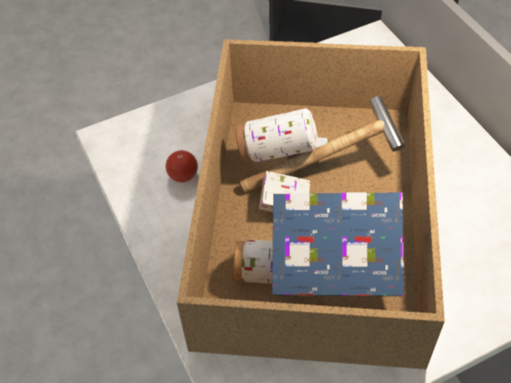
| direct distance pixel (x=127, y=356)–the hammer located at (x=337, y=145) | 1.15 m |
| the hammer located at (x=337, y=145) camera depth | 1.40 m |
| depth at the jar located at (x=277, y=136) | 1.35 m |
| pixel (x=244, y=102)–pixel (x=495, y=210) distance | 0.57 m |
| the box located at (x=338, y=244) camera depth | 1.19 m |
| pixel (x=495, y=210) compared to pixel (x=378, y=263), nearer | pixel (x=378, y=263) |
